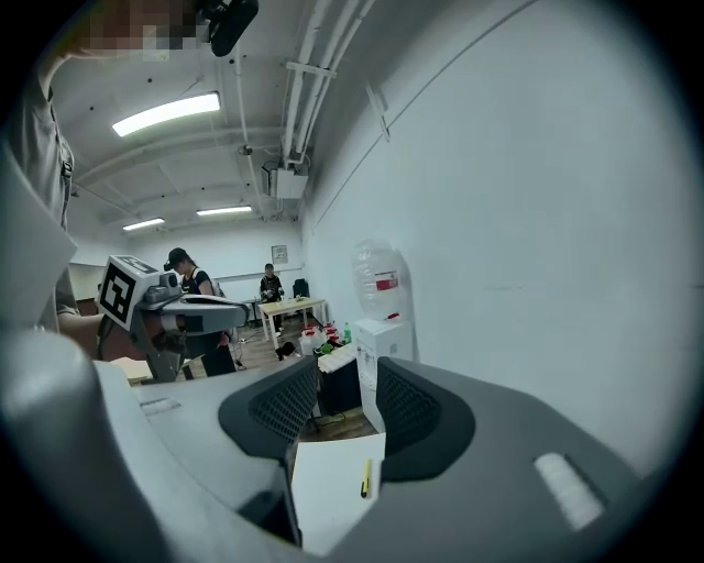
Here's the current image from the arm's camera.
Say the depth of the surface at (388,187).
Answer:
1.02 m
Okay, the surface at (326,145) versus the surface at (218,265): which one's closer to the camera?
Answer:
The surface at (326,145)
Which has the larger distance to the camera, the surface at (408,207) or the surface at (252,329)?
Answer:
The surface at (252,329)
